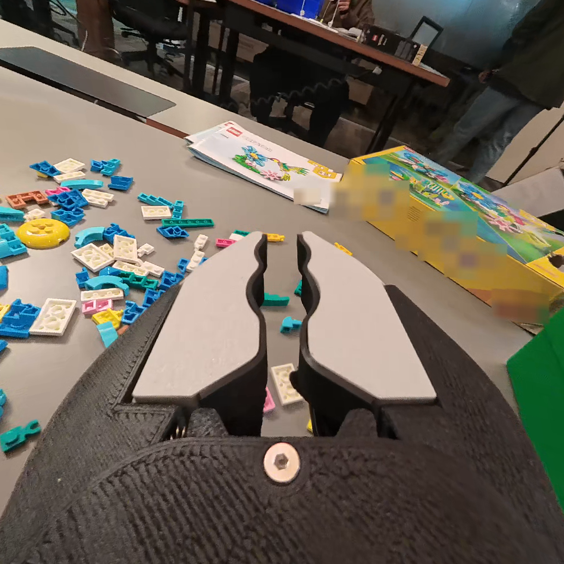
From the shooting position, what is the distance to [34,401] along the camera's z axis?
0.16 meters

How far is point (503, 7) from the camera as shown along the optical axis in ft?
8.29

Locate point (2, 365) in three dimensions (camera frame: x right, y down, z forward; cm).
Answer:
(-14.8, 4.3, 16.7)

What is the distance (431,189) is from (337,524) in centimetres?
40.5

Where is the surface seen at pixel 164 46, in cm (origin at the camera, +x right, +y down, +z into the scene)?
(-104.3, -211.8, 249.6)

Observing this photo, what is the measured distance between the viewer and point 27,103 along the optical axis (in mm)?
344

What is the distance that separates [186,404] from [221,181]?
1.081 feet

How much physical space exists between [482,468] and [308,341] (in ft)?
0.13

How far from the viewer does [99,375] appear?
0.07 m

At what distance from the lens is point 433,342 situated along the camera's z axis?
0.254ft

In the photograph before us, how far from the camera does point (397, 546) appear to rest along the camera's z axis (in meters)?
0.04

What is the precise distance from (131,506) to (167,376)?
25mm

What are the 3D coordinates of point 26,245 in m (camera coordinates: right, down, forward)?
(-0.184, -0.028, 0.217)

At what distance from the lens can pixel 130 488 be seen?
0.166 feet

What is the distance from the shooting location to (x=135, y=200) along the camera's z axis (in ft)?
0.94

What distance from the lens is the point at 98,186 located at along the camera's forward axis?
0.900 feet

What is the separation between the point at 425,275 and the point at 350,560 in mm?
343

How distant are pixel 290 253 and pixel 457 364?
0.778 feet
